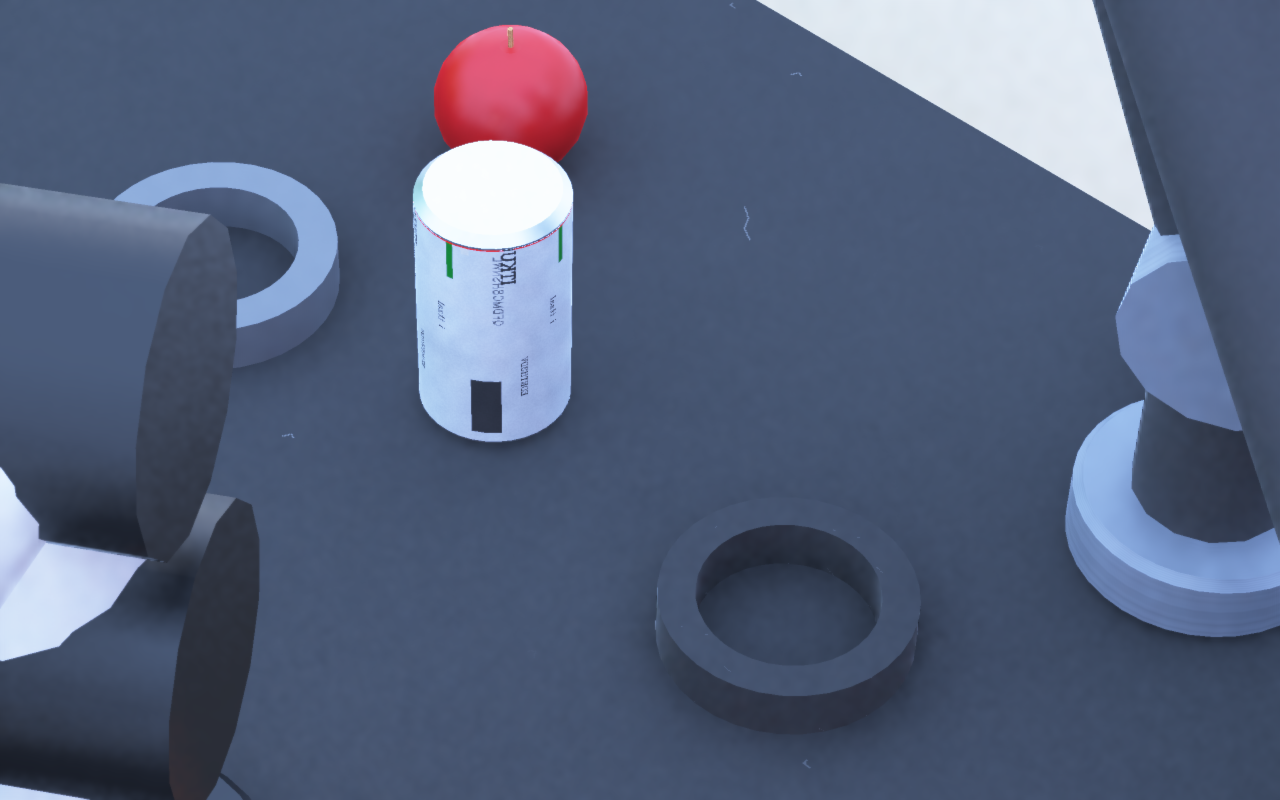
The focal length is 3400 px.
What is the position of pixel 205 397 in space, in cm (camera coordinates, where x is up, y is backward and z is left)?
(0.1, -107.9, 13.8)

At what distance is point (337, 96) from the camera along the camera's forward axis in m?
1.63

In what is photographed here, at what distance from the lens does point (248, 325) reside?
1.48 metres

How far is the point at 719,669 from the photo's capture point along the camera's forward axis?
1351mm

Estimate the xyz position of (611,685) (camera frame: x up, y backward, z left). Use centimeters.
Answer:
(-11.5, -137.6, 1.2)

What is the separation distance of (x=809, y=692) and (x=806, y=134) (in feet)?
1.19

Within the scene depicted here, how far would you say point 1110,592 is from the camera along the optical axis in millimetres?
1405

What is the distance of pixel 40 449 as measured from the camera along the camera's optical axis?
3.318ft

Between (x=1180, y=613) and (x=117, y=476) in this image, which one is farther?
(x=1180, y=613)

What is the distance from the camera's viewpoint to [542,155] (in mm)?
1417

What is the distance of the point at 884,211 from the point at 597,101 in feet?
0.50

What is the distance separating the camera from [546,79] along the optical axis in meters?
1.55

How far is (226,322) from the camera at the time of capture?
42.95 inches

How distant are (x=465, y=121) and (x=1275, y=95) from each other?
47.6 centimetres

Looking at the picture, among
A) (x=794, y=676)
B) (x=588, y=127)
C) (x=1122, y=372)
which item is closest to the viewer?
(x=794, y=676)

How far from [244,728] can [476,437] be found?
7.05 inches
